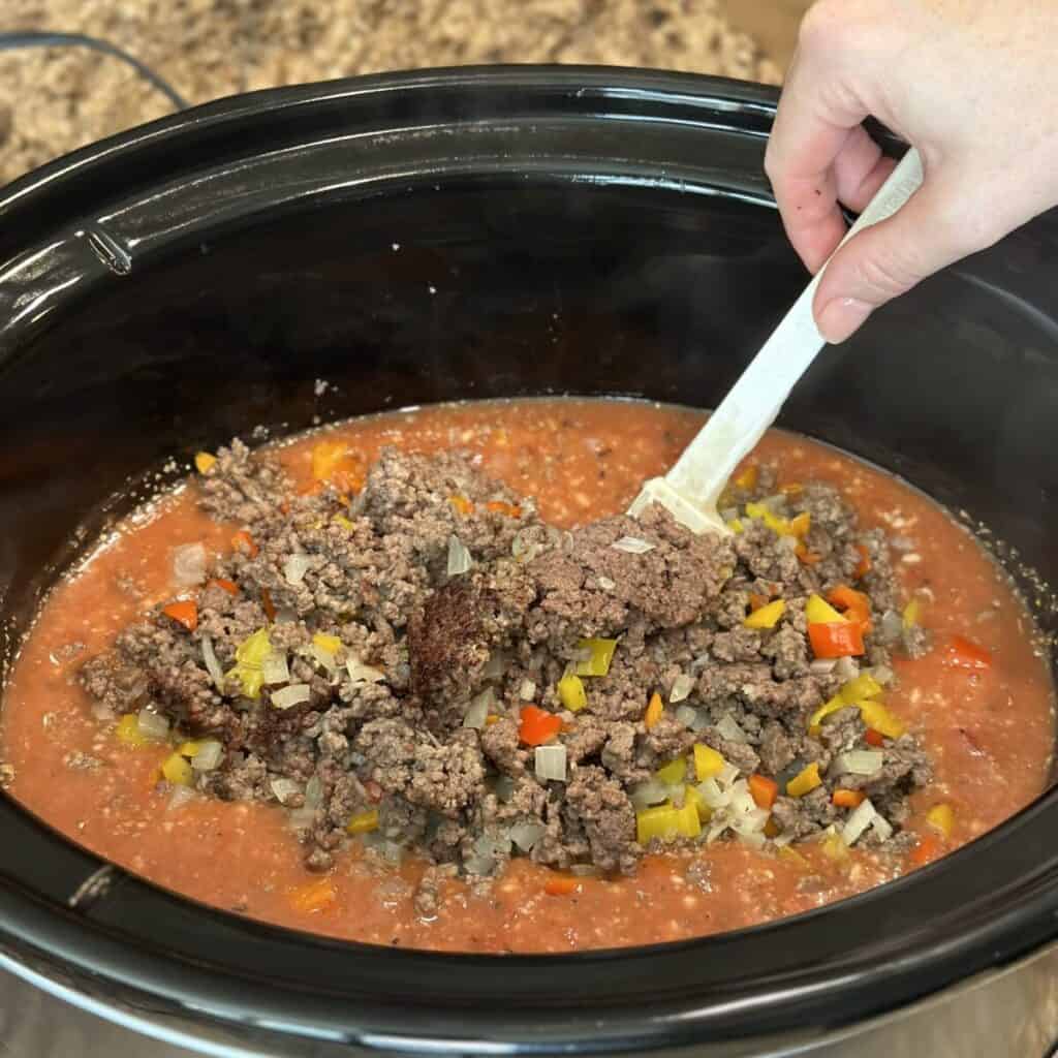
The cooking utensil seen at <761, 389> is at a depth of 54.2cm.
